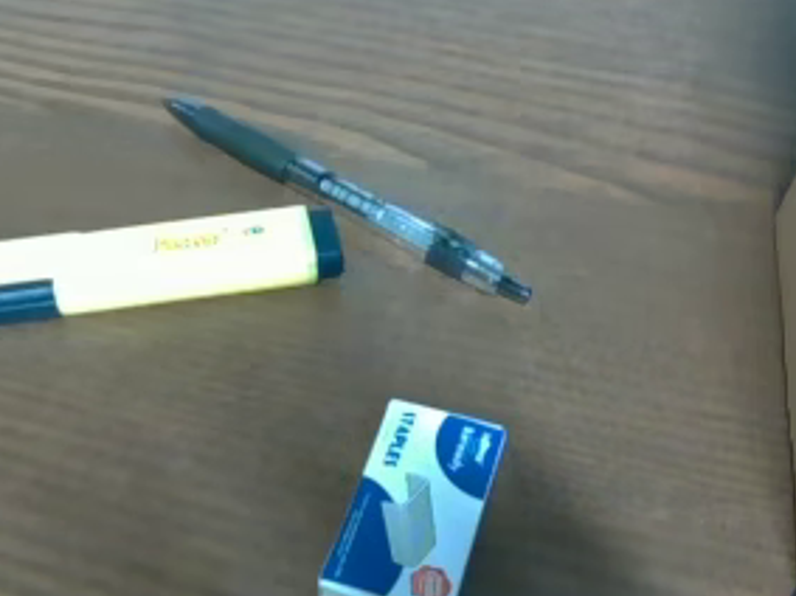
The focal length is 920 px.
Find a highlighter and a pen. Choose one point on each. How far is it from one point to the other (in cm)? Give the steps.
Highlighter: at (248, 251), depth ≈ 26.7 cm
Pen: at (448, 251), depth ≈ 27.9 cm
Offset across the image ≈ 5.9 cm
Depth offset = 27.9 − 26.7 = 1.2 cm
Straight-line distance = √(offset across the image² + depth offset²) = √(5.9² + 1.2²) = 6.0 cm
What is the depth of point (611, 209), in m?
0.30
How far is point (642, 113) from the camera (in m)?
0.33
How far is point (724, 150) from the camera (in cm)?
32.0
